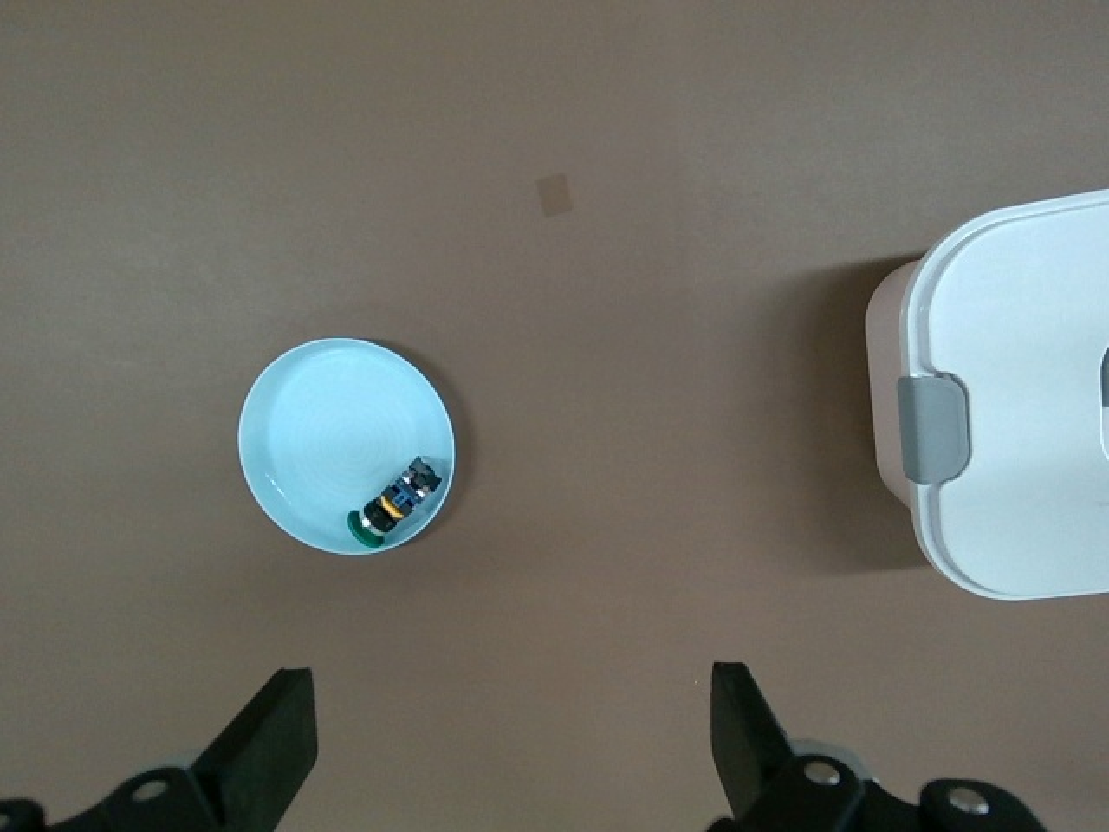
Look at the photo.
For my lab report, what is the width of the light blue plate at column 337, row 416 in centimeters?
18.6
Guess how far the light blue plate at column 337, row 416 is from the lens. I need it in centimeters.
57.1
